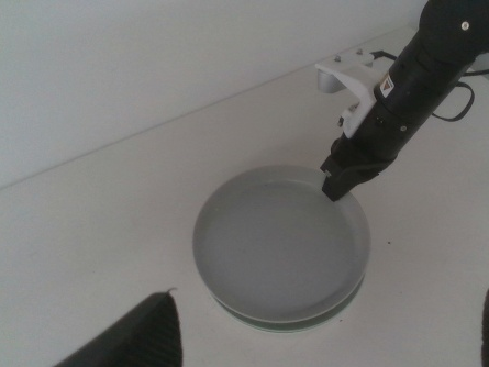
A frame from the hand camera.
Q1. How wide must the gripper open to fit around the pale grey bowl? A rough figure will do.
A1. about 20cm

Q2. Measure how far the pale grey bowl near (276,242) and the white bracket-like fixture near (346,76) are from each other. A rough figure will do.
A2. about 21cm

